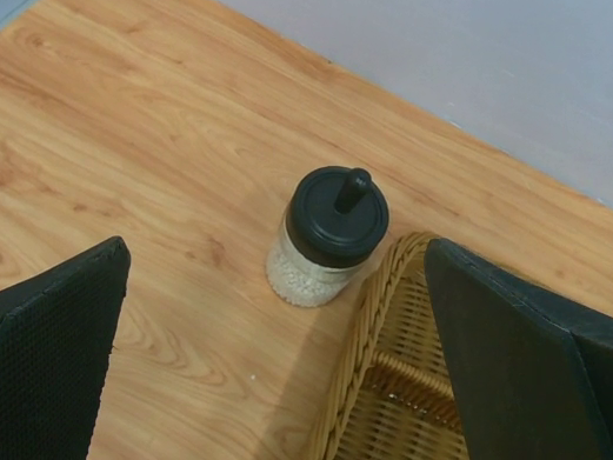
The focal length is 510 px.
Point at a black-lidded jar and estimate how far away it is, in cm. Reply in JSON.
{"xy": [333, 227], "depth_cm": 30.7}
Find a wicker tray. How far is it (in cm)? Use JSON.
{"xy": [388, 418], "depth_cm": 35.5}
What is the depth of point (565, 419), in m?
0.080
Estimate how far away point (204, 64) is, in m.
0.493
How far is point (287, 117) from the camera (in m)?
0.479
